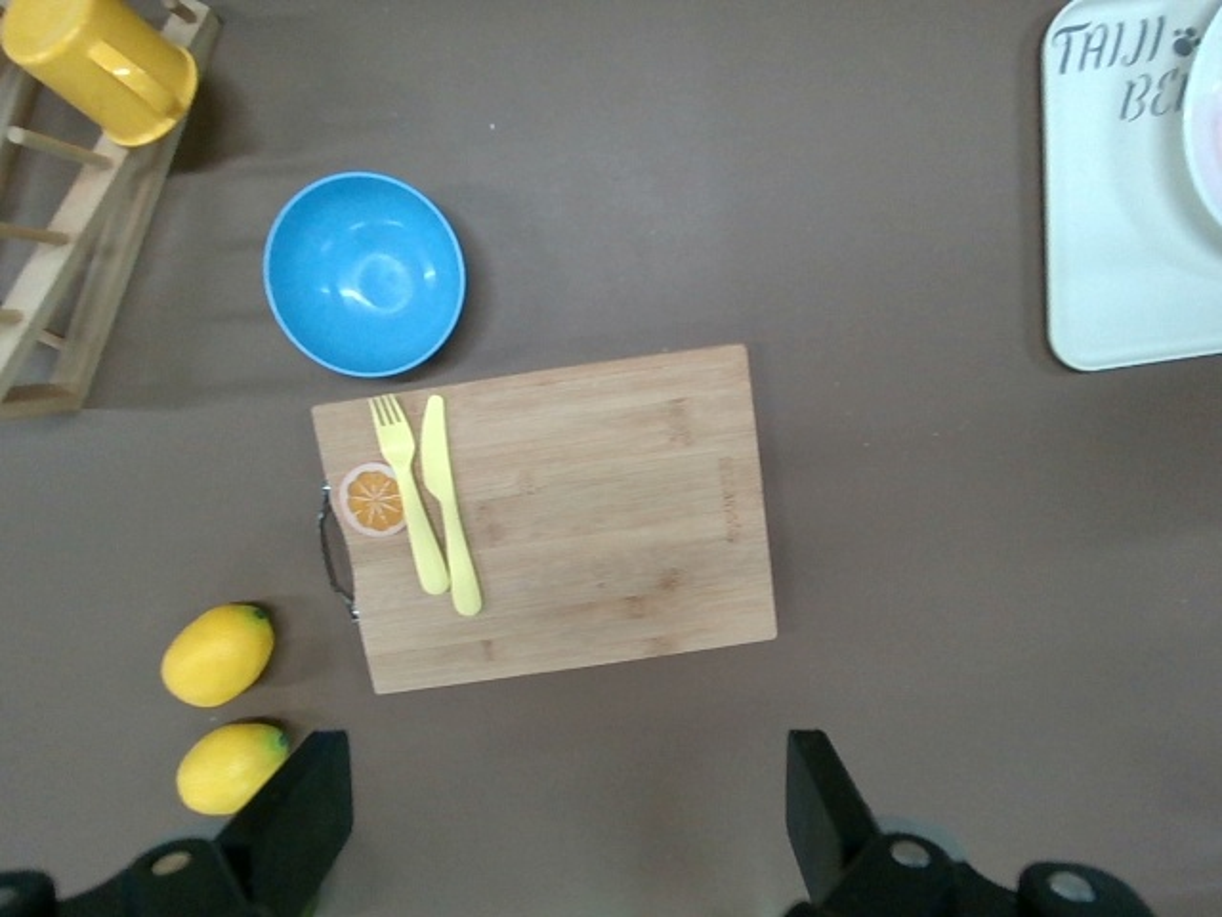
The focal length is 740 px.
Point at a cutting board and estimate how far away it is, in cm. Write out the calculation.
Pixel: (608, 476)
Edge pixels: (348, 547), (761, 492)
Apparent span = √((761 - 348)² + (547 - 492)²) = 417 px
True span ≈ 32.2 cm
Depth = focal length · true span / apparent span = 740 · 32.2 / 417 = 57.1 cm
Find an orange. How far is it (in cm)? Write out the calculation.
Pixel: (371, 505)
Edge pixels: (363, 465), (375, 535)
Apparent span = √((375 - 363)² + (535 - 465)²) = 71 px
True span ≈ 5.4 cm
Depth = focal length · true span / apparent span = 740 · 5.4 / 71 = 56.3 cm
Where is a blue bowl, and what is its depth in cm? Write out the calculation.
Pixel: (363, 258)
Edge pixels: (364, 172), (364, 375)
Apparent span = 375 - 172 = 203 px
True span ≈ 13.5 cm
Depth = focal length · true span / apparent span = 740 · 13.5 / 203 = 49.2 cm
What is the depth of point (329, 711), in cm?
61.0
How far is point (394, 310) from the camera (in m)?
0.55
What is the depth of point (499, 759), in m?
0.62
